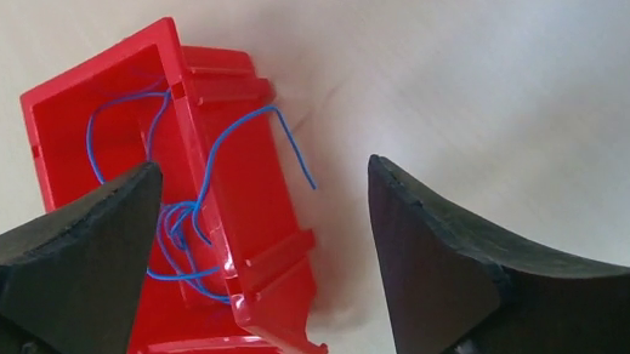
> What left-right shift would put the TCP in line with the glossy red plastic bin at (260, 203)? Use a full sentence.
To be in line with the glossy red plastic bin at (260, 203), the fingertips should slide 5 mm left.
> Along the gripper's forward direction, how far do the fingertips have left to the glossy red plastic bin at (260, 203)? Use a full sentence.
In the gripper's forward direction, the gap from the tips to the glossy red plastic bin at (260, 203) measures 37 mm.
